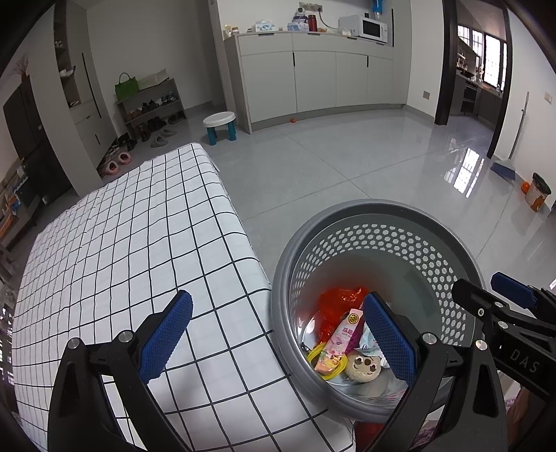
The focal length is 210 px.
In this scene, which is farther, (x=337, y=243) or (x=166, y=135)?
(x=166, y=135)

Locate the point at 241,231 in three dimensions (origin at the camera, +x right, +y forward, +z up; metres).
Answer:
(-0.050, 0.291, 0.002)

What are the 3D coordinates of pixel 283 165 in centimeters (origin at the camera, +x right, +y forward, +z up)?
(3.2, 121.6, 39.9)

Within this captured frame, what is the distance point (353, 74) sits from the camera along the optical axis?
1.494 meters

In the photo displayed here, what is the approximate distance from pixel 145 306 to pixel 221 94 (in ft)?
10.128

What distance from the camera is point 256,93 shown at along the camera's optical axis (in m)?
1.353

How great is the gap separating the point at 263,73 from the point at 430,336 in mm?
1708

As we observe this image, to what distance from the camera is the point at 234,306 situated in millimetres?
211

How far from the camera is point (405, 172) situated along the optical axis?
109.3 cm

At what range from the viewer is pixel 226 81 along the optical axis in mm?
1542

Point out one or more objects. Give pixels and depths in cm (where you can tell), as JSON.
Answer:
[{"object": "broom", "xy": [504, 166]}, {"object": "shoe rack", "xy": [149, 107], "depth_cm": 196.3}, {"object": "white stool", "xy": [219, 120], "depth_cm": 138.1}, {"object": "grey perforated trash basket", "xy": [382, 208], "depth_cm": 26.4}, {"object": "small bin", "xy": [537, 191]}, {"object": "red plastic bag", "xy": [338, 299], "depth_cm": 34.2}]

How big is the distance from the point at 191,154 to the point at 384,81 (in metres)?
2.308

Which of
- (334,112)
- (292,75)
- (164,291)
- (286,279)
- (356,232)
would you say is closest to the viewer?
(286,279)

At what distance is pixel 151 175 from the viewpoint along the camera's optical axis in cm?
43.1

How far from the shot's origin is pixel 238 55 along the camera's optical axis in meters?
1.075

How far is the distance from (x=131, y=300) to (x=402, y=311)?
0.436m

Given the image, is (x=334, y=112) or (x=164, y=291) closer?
(x=164, y=291)

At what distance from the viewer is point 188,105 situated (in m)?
2.361
